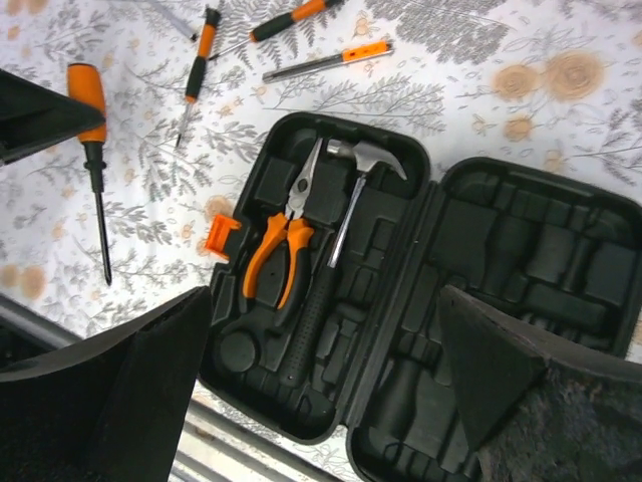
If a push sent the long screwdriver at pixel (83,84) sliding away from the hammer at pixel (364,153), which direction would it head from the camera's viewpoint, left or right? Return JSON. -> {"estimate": "left"}
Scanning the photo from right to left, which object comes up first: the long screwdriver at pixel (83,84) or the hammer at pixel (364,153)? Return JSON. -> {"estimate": "the hammer"}
